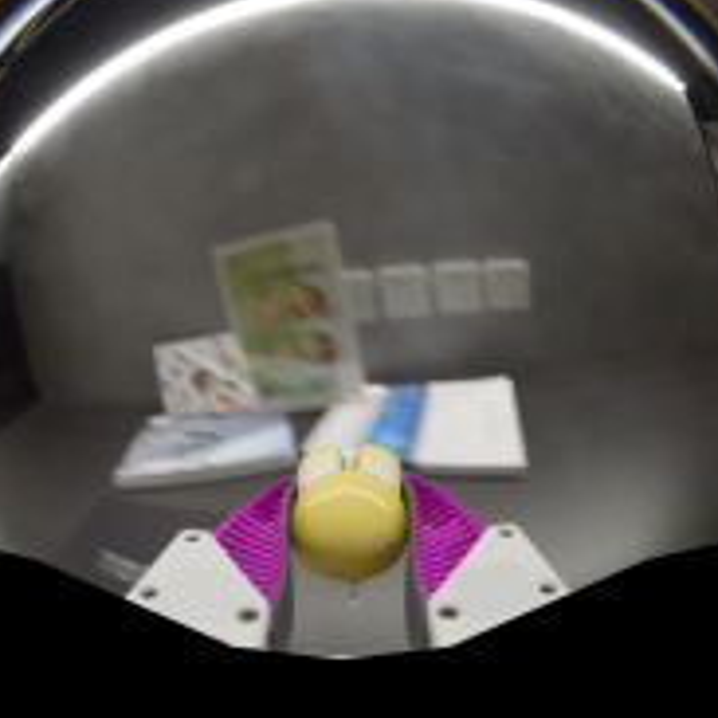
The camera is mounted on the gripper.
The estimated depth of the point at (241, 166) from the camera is 56 cm.
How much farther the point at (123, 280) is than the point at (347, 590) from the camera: 37 cm.
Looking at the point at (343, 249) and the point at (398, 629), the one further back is the point at (343, 249).
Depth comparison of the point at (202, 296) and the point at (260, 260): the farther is the point at (202, 296).
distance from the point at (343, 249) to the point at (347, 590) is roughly 54 cm
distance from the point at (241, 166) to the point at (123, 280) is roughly 38 cm
